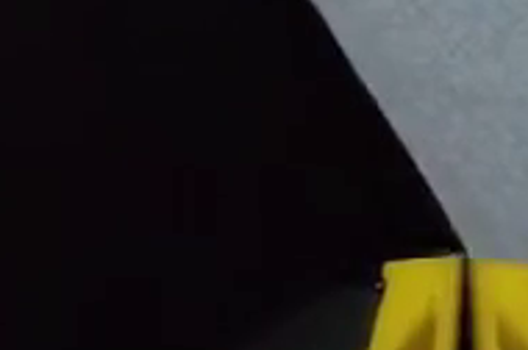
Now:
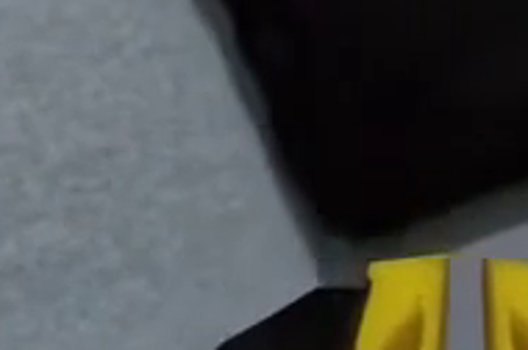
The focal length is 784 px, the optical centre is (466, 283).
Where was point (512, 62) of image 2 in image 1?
out of view
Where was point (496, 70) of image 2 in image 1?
out of view
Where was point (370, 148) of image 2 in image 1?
out of view
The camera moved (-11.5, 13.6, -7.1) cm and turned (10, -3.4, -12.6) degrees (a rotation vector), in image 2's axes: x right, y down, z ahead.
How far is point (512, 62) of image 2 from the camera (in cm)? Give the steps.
In image 1: out of view, so can't triangulate
Estimated depth: about 21.6 cm
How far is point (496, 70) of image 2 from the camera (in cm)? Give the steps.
In image 1: out of view, so can't triangulate
Estimated depth: about 21.4 cm
